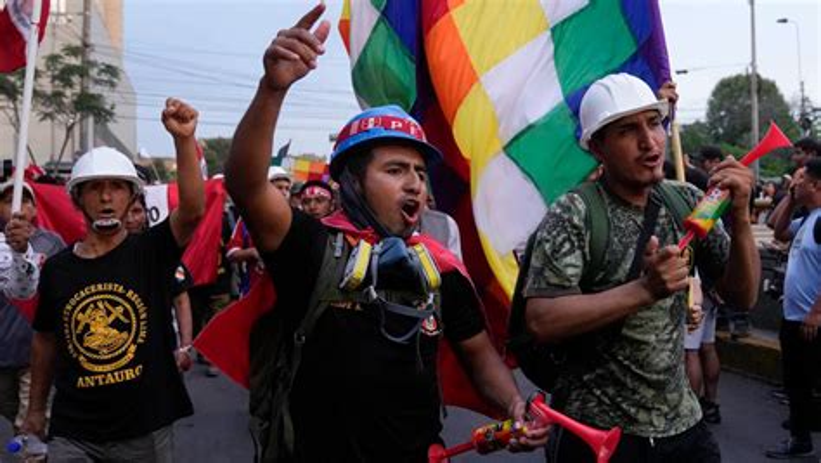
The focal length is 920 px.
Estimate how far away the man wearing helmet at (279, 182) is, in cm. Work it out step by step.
Endpoints: (268, 168), (290, 191)
Physical size ≈ 33.0 cm
Apparent size = √((290 − 268)² + (191 − 168)²) = 32 px
Distance from the camera = focal length × physical size / apparent size = 920 × 33.0 / 32 = 948.8 cm
